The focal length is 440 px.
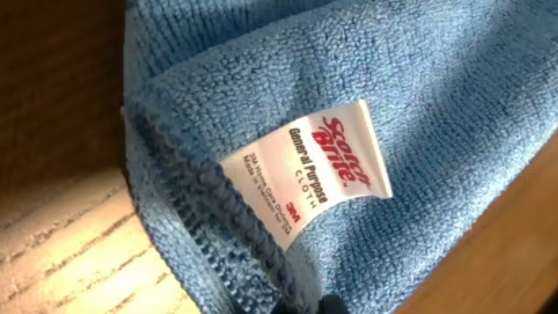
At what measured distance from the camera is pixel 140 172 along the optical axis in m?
0.111

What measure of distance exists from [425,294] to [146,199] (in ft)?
0.467

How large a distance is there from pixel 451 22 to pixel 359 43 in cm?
3.8

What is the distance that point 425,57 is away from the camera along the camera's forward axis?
128 mm

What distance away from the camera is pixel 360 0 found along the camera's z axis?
0.379ft

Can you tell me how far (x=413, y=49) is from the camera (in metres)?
0.125

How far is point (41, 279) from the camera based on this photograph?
111 millimetres

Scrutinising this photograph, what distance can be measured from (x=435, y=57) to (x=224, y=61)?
69 mm

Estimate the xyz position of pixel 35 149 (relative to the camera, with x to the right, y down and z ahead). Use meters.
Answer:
(-0.055, -0.002, 0.102)

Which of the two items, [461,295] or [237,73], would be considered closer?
[237,73]

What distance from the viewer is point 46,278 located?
11.1 centimetres

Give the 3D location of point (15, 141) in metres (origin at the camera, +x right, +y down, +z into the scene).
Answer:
(-0.058, -0.003, 0.100)

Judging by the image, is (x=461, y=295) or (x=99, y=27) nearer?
(x=99, y=27)

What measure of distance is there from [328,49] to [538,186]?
180 mm

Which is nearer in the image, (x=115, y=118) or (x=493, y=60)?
(x=115, y=118)

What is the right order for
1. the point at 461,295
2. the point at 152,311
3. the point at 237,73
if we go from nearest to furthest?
the point at 237,73 < the point at 152,311 < the point at 461,295

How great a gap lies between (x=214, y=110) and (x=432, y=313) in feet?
0.554

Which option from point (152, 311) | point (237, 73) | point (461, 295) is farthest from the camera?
point (461, 295)

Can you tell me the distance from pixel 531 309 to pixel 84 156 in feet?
0.911

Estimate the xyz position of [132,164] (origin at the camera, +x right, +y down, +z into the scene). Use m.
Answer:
(-0.036, 0.002, 0.111)

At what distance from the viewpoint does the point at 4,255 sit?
10.5 cm

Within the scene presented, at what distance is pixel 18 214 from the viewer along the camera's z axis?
10.4 centimetres

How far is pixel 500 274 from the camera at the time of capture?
23.1cm
